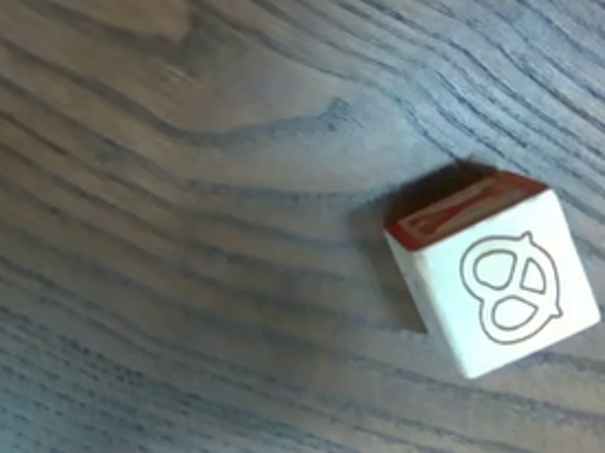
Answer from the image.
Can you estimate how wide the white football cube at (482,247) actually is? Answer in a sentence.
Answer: That'd be about 3.2 cm.
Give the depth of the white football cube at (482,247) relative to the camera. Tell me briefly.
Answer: Close to 13.8 cm.
